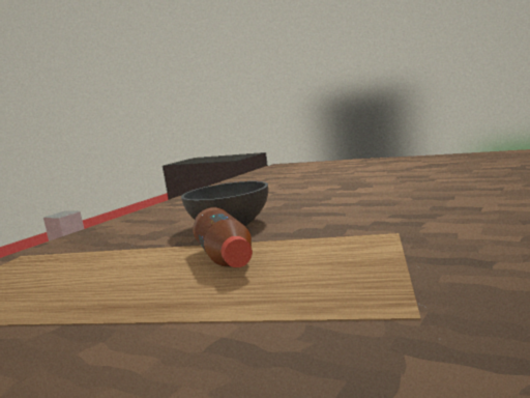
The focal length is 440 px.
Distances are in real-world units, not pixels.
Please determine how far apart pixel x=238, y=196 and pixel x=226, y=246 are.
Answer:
~0.17 metres
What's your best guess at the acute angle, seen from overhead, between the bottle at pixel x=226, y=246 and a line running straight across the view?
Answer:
~71°
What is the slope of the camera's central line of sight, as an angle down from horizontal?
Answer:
~11°
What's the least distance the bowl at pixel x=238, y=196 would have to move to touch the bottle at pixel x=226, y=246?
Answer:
~0.03 metres
